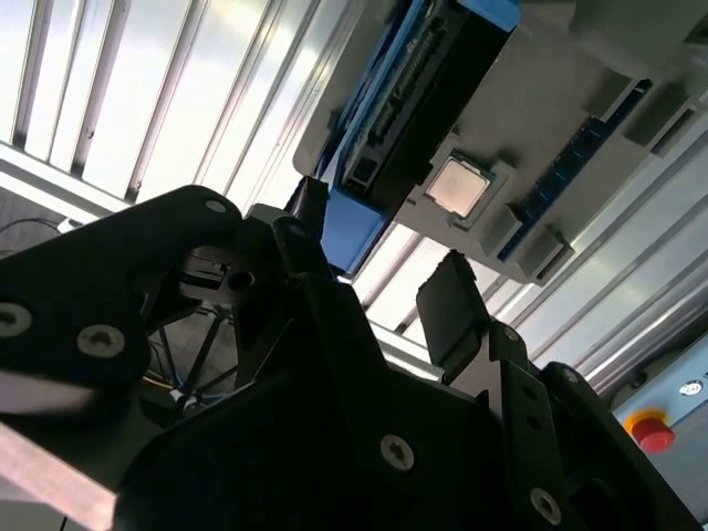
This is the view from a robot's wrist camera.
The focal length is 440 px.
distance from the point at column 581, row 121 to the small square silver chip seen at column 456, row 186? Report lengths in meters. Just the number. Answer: 0.087
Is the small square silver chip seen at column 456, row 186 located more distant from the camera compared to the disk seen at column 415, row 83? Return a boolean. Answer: True
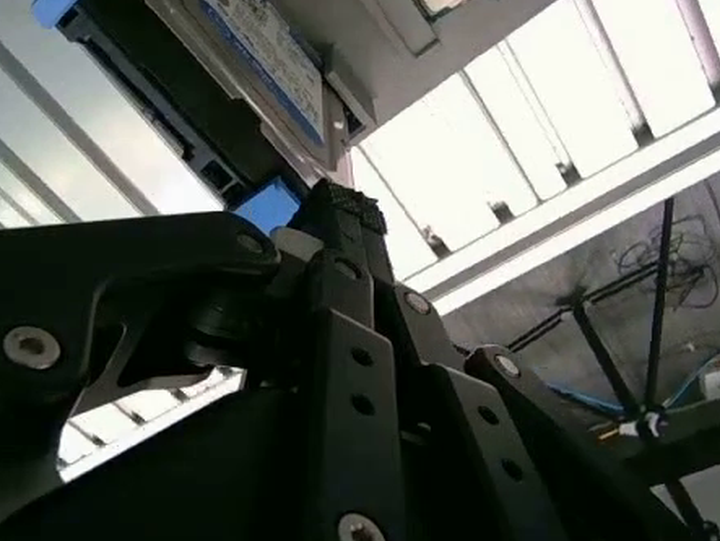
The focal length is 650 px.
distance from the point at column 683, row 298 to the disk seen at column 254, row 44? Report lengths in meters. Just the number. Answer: 1.441
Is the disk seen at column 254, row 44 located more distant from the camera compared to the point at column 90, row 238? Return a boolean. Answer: True
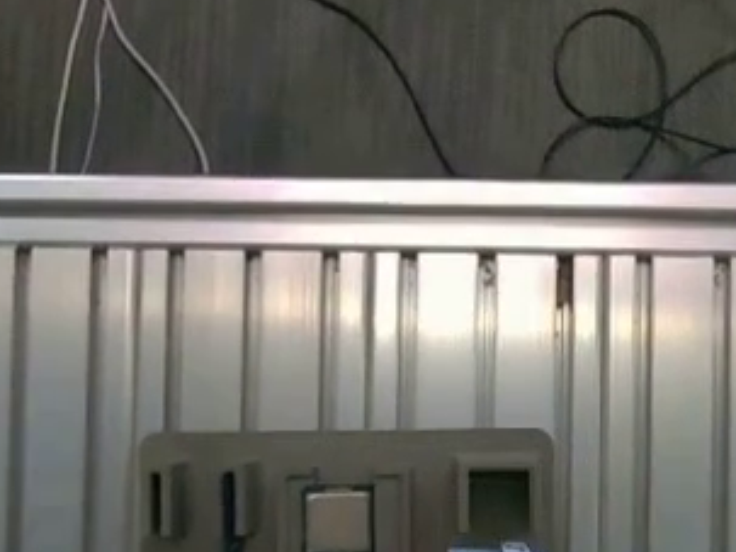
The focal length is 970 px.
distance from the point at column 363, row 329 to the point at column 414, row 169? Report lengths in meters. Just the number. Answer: 0.891
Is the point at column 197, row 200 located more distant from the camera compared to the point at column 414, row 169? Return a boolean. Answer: False
